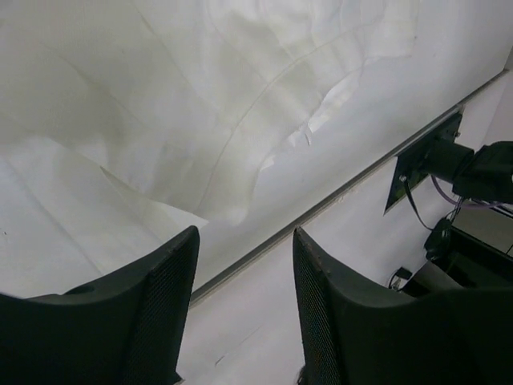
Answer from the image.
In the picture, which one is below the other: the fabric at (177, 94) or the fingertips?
The fingertips.
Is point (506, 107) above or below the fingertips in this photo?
Above.
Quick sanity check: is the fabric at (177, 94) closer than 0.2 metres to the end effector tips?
Yes.
